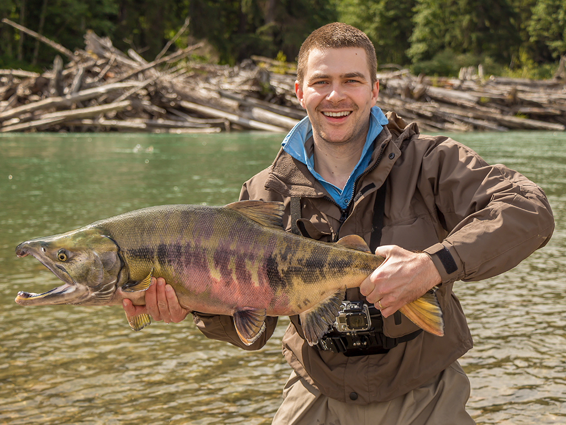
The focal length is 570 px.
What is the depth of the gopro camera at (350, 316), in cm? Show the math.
Opposite edges: (334, 322), (371, 322)
Real span ≈ 18.3 cm
Span in pixels = 371 - 334 = 37 px
Depth = focal length · real span / span in pixels = 570 · 18.3 / 37 = 281.9 cm
